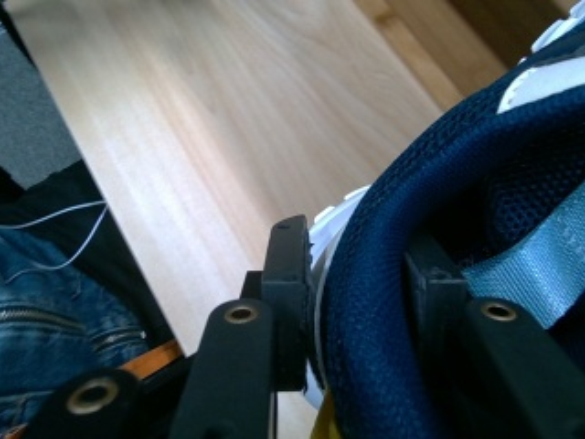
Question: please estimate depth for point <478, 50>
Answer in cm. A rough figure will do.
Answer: 37cm

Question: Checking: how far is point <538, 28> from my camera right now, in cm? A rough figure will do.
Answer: 37cm

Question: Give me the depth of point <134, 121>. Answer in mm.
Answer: 381mm

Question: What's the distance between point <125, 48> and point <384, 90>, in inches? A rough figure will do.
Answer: 10in

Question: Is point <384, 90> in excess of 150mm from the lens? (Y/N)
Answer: Y

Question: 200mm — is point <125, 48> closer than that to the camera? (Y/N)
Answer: N

